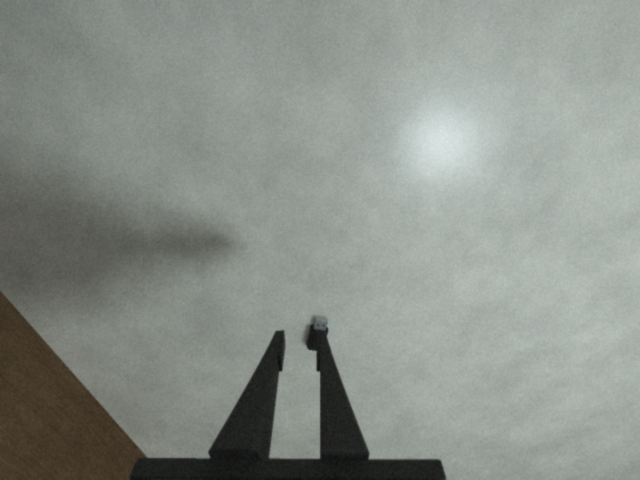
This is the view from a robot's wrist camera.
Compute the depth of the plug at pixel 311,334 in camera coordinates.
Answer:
Approx. 28.2 centimetres.
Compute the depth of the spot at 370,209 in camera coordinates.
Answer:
Approx. 23.1 centimetres.
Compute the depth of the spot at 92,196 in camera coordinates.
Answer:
Approx. 22.3 centimetres.
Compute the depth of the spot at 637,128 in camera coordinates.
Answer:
Approx. 20.4 centimetres.
